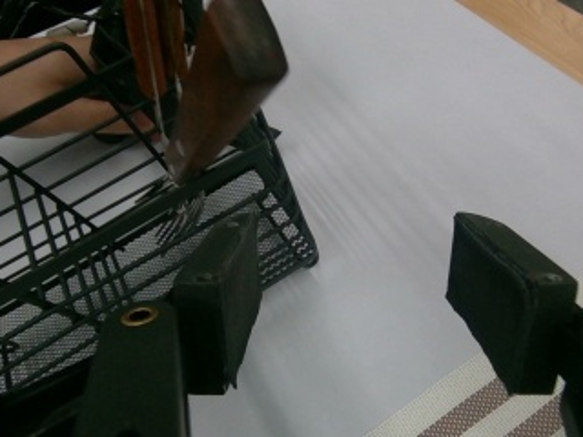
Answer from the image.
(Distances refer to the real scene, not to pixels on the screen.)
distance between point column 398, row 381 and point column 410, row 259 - 2.8 inches
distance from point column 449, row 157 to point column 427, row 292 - 3.9 inches
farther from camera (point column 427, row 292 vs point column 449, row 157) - Point column 449, row 157
